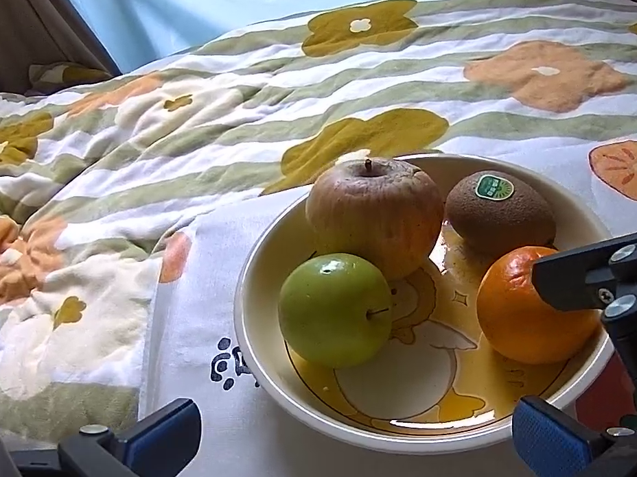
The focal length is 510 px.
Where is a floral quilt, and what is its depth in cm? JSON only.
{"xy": [49, 216], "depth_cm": 80.4}
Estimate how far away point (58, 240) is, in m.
0.747
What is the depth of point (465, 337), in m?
0.256
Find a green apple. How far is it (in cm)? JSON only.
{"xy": [336, 299], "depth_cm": 22.9}
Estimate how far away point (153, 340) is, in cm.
28.7
